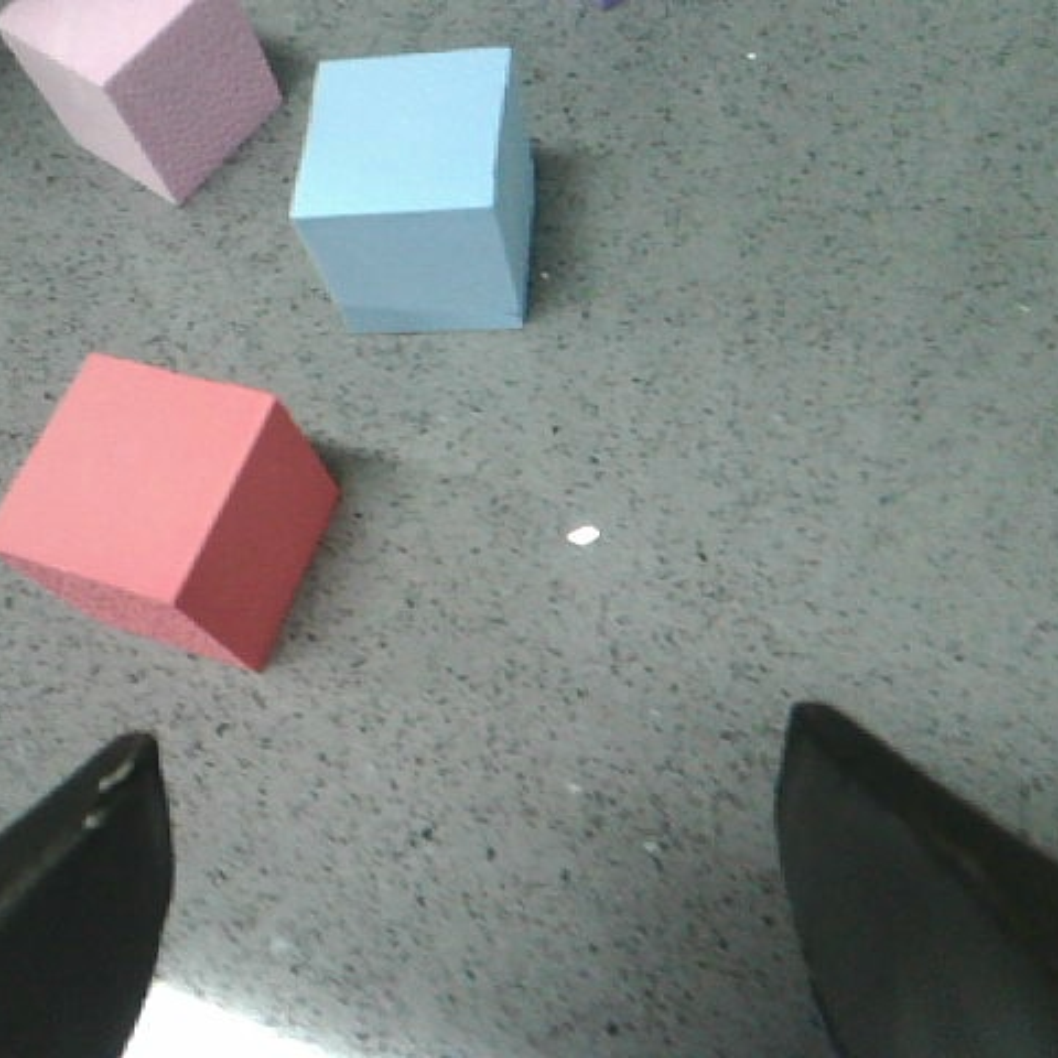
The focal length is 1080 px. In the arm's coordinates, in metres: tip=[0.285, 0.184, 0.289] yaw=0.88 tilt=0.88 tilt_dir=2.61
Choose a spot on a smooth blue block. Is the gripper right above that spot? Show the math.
Smooth blue block: pixel (413, 197)
Spot straight below the gripper: (636, 973)
Gap right in the picture: about -0.037 m
Gap up in the picture: about 0.194 m
Picture right, in the arm's axes = (cos(yaw), sin(yaw)) = (cos(0.88), sin(0.88)) = (0.637, 0.771)
Picture up, in the arm's axes = (-sin(yaw), cos(yaw)) = (-0.771, 0.637)
Move = gap right * picture right + gap up * picture up = -0.037 * (0.637, 0.771) + 0.194 * (-0.771, 0.637) = (-0.173, 0.095) m
Goal = tip + move = (0.285, 0.184) + (-0.173, 0.095) = (0.112, 0.279) m
Distance to move = sqrt((-0.173)^2 + 0.095^2) = 0.197 m
Lined up (within 0.02 m)? 0.197 >= 0.02, so no
